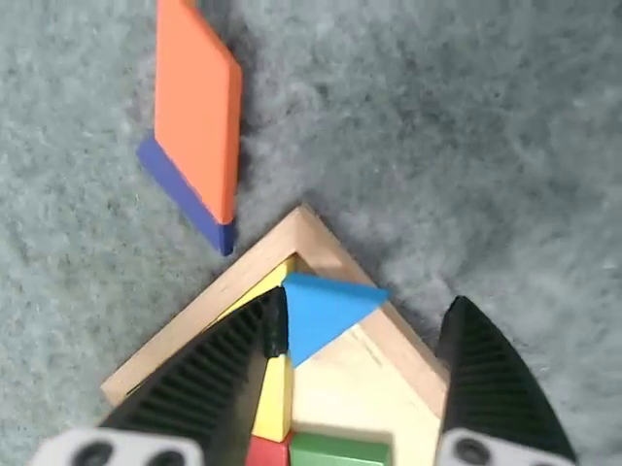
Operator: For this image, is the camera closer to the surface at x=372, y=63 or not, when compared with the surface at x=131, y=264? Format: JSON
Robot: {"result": true}
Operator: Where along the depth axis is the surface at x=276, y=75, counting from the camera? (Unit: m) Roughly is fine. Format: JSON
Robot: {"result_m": 0.15}
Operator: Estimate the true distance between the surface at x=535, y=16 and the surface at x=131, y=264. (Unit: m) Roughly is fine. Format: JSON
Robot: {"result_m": 0.17}
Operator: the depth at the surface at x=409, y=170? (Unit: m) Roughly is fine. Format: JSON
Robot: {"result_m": 0.14}
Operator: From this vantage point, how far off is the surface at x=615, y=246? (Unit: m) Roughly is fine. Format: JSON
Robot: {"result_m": 0.12}
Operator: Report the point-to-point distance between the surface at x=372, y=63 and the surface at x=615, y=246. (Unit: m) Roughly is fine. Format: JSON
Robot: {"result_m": 0.09}
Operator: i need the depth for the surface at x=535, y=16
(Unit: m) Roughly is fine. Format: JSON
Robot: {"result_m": 0.12}
